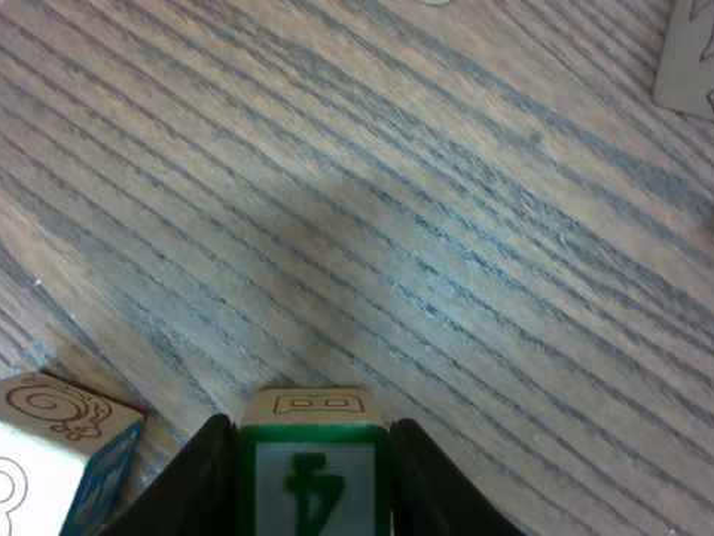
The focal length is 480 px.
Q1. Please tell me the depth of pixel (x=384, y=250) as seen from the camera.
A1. Approximately 12.5 centimeters.

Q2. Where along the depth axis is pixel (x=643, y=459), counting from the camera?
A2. It's 12.8 centimeters away.

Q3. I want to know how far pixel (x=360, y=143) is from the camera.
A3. Somewhere near 12.5 centimeters.

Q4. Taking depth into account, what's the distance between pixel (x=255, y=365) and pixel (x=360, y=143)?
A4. approx 6.3 centimeters

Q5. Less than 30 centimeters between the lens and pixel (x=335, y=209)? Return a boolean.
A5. true

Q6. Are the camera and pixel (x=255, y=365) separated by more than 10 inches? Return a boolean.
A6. false

